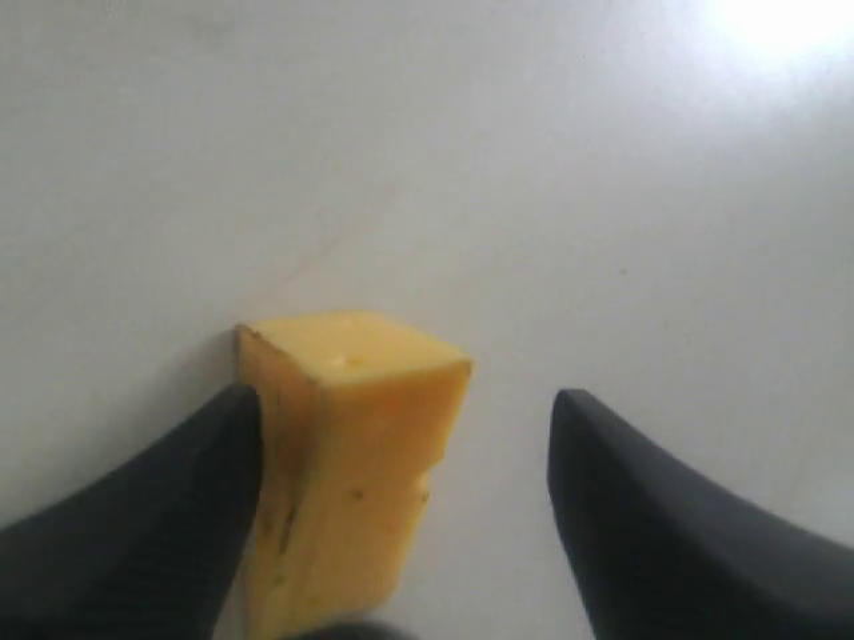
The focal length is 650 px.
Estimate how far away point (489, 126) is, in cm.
20.0
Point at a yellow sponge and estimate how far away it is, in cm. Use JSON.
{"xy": [354, 454], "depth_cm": 12.1}
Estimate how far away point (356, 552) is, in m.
0.135
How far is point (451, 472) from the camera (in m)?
0.175
